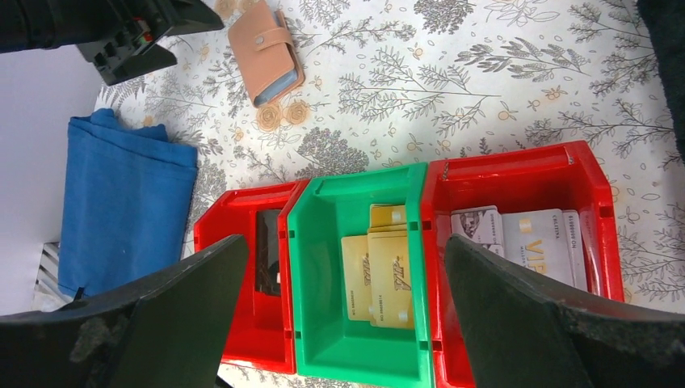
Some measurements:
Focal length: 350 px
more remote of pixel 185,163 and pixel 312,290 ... pixel 185,163
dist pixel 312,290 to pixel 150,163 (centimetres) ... 30.5
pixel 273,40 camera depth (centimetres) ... 39.8
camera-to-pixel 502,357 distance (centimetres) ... 9.4
